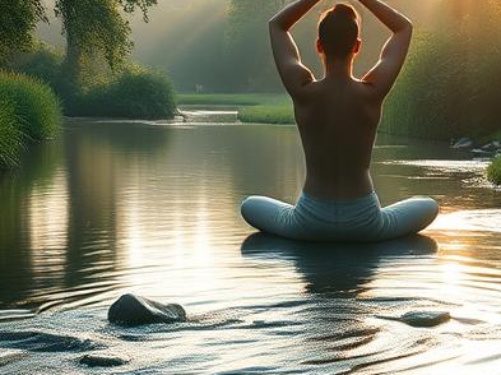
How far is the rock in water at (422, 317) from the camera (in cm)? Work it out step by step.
Opposite edges: (399, 319), (451, 319)
Actual size ≈ 32.8 cm
Size in pixels = 451 - 399 = 52 px
Focal length ≈ 1090 px
Depth = focal length * actual size / size in pixels = 1090 * 32.8 / 52 = 687.5 cm
